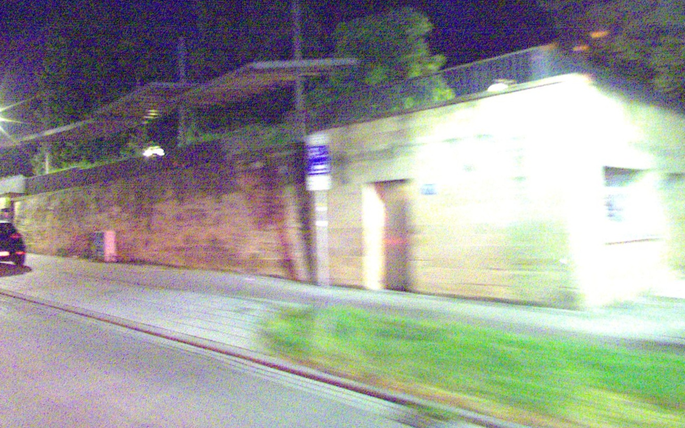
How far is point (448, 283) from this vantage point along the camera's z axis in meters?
9.37

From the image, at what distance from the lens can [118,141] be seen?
40.9 metres

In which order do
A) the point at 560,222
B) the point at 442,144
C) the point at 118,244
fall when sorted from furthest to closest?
the point at 118,244, the point at 442,144, the point at 560,222

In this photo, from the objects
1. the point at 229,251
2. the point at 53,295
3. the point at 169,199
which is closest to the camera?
the point at 53,295

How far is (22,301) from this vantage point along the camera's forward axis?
10.2 meters

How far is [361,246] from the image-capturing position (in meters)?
10.7

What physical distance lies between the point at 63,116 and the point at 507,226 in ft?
133

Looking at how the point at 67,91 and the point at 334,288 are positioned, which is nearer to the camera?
the point at 334,288

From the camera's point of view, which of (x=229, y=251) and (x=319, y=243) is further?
(x=229, y=251)

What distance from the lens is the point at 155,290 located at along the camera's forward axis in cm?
1082

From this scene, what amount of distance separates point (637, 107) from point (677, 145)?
6.66 feet

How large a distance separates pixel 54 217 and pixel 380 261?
1590 cm

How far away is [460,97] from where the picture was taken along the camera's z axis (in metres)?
9.27

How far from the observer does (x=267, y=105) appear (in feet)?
103

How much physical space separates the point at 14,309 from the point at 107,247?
8.42m

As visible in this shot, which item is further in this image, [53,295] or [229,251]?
[229,251]

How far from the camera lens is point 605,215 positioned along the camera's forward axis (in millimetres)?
8716

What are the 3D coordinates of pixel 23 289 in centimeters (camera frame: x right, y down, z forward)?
(-701, 160, 1173)

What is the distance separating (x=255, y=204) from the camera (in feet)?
43.4

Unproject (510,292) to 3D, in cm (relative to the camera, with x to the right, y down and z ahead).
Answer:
(279, 127, 862)

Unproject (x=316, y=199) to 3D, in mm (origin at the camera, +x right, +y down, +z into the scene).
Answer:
(-575, -313, 11531)

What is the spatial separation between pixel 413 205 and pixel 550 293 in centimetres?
305

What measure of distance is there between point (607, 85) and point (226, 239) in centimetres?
951
